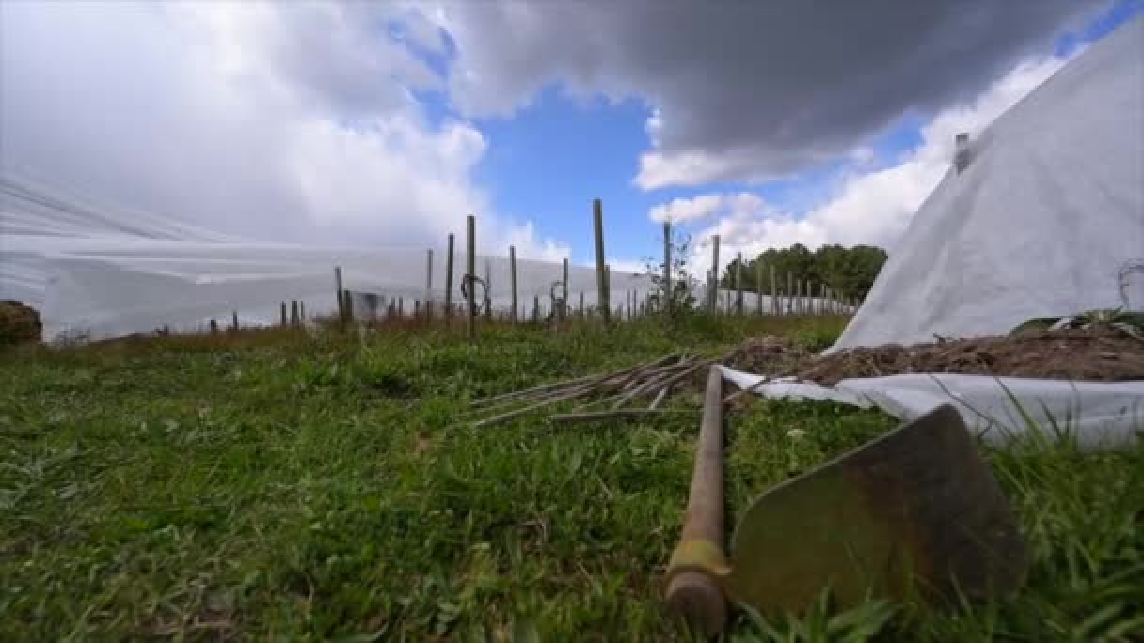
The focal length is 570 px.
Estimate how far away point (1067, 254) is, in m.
1.850
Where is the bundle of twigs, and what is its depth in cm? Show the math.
Location: (595, 393)
Edge pixels: (469, 418), (719, 358)
Span in pixels = √((719 - 469)² + (418 - 358)²) = 257 px
Physical span ≈ 85.0 cm
Distance = focal length × physical span / span in pixels = 570 × 85.0 / 257 = 188.5 cm
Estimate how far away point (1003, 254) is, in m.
1.988
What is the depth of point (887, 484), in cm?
88.7
